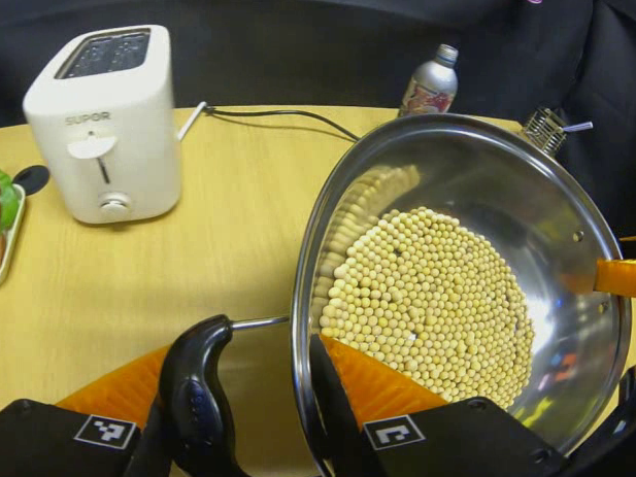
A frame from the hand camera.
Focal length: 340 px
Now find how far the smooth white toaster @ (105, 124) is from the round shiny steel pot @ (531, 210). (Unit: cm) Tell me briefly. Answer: Straight line: 33.2 cm.
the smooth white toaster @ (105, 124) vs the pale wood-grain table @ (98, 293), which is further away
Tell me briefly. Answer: The pale wood-grain table.
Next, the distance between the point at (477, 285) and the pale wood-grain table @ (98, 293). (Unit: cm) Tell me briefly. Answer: Around 29.9 cm, point to point.
